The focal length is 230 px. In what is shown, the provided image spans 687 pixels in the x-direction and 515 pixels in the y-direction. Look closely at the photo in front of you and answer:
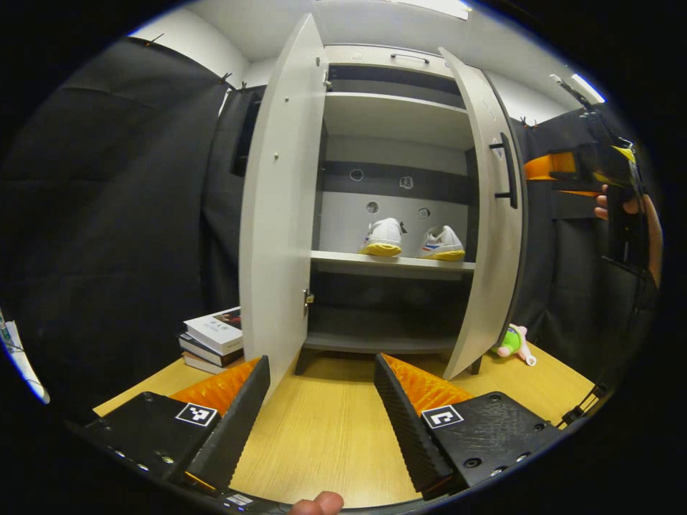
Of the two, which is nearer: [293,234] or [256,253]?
[256,253]

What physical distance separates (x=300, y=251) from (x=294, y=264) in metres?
0.037

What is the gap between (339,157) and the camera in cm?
65.8

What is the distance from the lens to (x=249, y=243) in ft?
0.636

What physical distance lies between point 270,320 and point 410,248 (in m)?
0.553

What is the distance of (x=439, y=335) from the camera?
0.478m

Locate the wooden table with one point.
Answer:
(325, 435)

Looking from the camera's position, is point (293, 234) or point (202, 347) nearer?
point (293, 234)

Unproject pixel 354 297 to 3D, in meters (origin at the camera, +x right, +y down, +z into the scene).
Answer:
(0.035, 0.138, 0.688)

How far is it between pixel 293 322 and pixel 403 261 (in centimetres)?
24.0

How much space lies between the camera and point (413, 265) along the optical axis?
432 mm

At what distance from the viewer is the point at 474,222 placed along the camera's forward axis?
62.2 cm

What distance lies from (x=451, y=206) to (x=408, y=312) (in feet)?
1.311

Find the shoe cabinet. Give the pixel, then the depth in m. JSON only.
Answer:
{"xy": [396, 115], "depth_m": 0.484}

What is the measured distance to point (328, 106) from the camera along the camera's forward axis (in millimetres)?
462

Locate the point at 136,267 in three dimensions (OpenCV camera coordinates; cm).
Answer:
(-67.5, 3.3, 51.8)

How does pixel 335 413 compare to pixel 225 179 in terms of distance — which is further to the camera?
pixel 225 179

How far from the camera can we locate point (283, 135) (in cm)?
23.3

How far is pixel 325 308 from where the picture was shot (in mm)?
632
